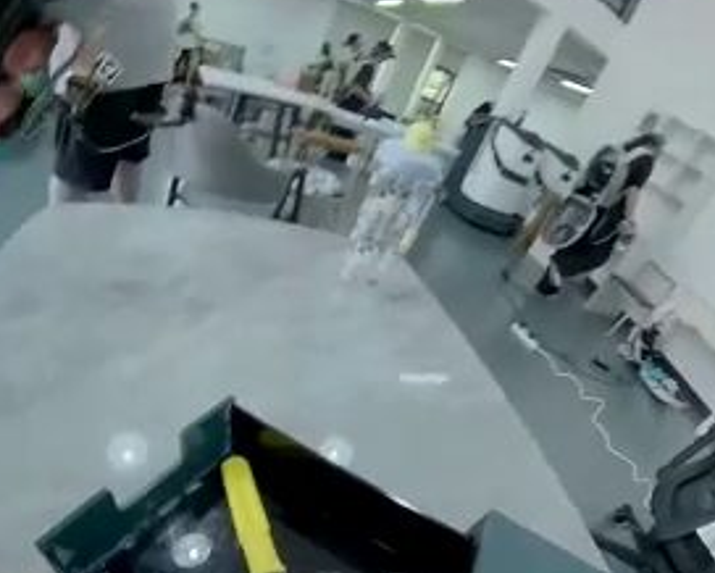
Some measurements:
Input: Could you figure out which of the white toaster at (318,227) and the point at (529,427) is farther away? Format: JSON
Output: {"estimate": null}
